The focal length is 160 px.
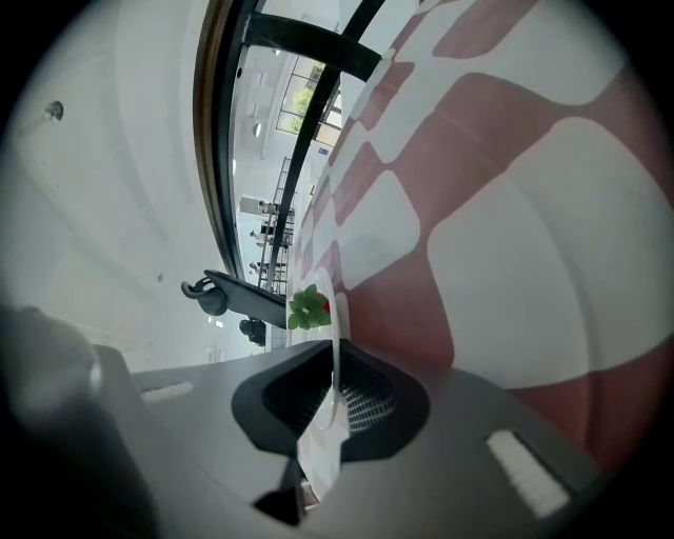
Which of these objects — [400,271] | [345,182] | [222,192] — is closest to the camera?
[400,271]

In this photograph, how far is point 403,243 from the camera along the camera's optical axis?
0.090 meters

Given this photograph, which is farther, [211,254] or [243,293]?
[211,254]

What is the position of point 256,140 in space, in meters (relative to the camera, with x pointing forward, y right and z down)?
(4.168, -2.752, -4.253)

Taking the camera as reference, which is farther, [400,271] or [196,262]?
[196,262]

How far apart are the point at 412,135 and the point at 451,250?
3.40 inches

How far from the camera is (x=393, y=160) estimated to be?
10.3 cm

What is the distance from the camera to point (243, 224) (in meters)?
4.835

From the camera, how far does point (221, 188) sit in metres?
0.351

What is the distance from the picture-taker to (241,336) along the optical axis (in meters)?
4.056

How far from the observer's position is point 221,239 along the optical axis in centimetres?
52.3

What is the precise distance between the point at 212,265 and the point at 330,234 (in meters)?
5.124

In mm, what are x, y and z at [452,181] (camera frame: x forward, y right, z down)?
(62, 55, -41)

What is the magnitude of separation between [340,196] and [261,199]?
602.9cm

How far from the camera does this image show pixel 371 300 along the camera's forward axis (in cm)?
11.3

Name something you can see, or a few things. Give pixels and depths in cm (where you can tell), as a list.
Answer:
- plate (336, 363): 9.7 cm
- strawberry (310, 307)

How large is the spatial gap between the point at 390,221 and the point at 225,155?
41.8cm

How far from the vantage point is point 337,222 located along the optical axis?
0.619 feet
